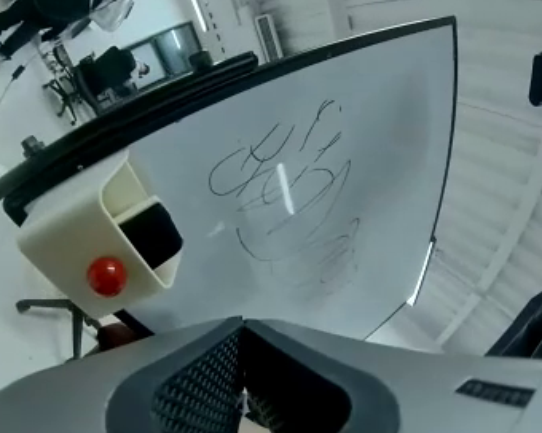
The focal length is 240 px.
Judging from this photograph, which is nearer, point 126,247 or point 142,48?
point 126,247

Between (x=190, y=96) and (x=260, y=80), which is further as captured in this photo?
(x=260, y=80)

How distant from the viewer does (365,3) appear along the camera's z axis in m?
1.453

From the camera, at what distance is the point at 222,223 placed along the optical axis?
323 millimetres

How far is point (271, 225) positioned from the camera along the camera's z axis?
1.218ft

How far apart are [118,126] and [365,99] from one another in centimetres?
34.7

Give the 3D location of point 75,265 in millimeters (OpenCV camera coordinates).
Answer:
(-147, 40, 150)

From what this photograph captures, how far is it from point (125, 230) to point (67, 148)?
102 millimetres

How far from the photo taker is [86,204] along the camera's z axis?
137mm

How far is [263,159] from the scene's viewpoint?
0.306 meters

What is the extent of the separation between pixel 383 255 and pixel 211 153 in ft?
1.906

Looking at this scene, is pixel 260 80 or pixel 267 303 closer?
pixel 260 80

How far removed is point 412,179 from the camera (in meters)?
0.544

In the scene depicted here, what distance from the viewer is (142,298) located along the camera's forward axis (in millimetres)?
191

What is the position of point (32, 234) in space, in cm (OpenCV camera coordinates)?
(-16.7, 1.7, 12.5)

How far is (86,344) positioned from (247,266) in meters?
1.422

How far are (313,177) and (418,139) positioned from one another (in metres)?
0.307

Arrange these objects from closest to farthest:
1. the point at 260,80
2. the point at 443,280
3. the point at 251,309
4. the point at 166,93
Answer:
the point at 166,93 → the point at 260,80 → the point at 251,309 → the point at 443,280

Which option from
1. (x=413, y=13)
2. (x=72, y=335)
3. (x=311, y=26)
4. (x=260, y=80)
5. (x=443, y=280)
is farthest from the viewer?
(x=443, y=280)

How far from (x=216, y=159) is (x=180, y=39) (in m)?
5.238

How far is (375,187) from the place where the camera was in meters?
0.470

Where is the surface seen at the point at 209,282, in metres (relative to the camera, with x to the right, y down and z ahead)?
(-0.095, 0.106, 0.368)

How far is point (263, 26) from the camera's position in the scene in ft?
7.247
